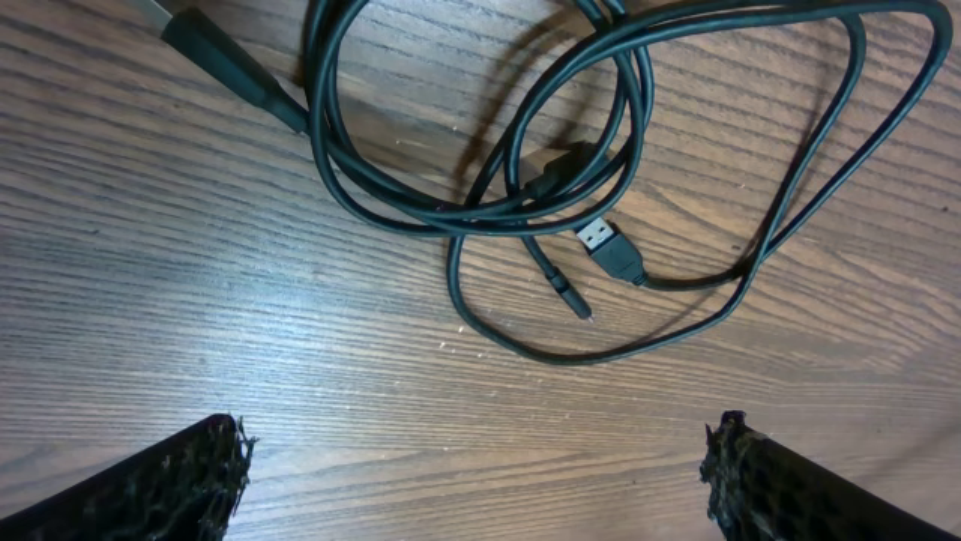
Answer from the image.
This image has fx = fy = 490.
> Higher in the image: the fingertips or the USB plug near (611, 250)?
the USB plug near (611, 250)
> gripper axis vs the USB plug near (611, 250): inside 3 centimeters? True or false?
false
